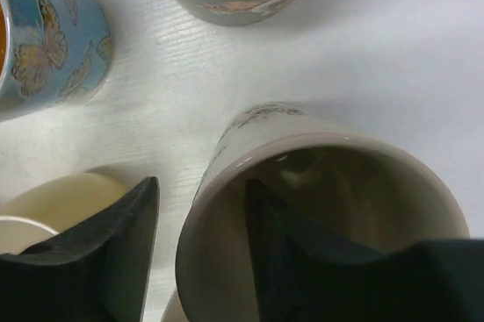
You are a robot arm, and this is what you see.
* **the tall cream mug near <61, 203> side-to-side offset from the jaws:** Left by 7.2 cm
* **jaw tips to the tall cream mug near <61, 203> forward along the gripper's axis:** 0.7 cm
